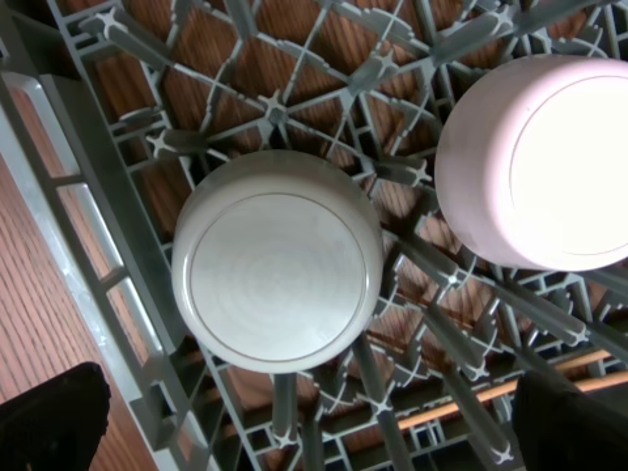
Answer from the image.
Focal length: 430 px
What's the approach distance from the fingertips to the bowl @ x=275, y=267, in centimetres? 9.7
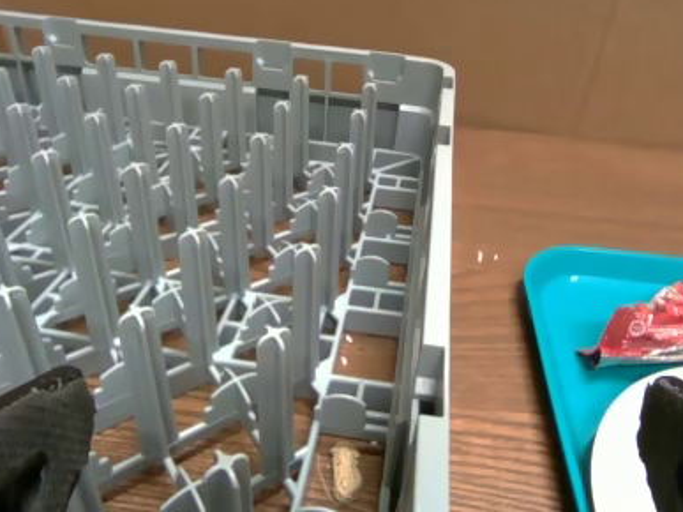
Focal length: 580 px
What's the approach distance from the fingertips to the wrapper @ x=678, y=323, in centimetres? 19.7
